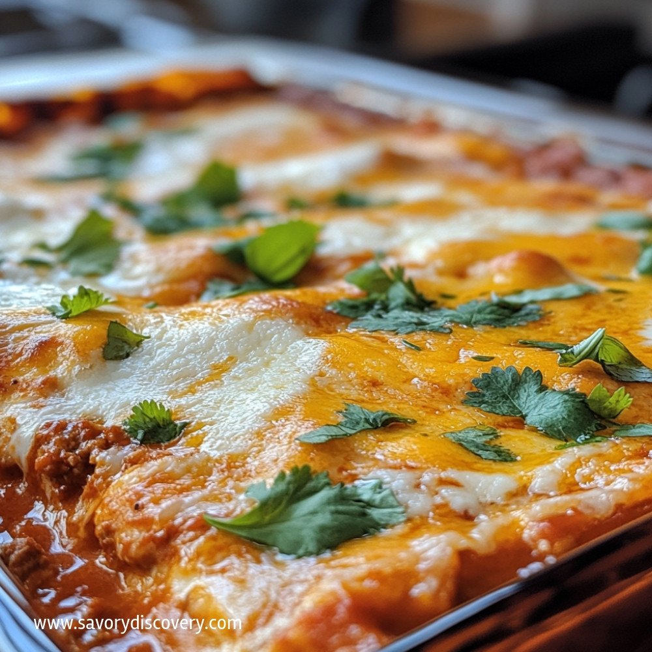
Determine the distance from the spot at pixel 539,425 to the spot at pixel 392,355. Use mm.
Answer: about 47 millimetres
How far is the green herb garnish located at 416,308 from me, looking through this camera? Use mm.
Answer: about 400 millimetres
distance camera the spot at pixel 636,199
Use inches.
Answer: about 20.3 inches
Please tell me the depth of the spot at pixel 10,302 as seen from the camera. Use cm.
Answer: about 39.9 centimetres
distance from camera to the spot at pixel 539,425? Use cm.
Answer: about 33.8 centimetres
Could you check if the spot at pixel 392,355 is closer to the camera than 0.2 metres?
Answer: no
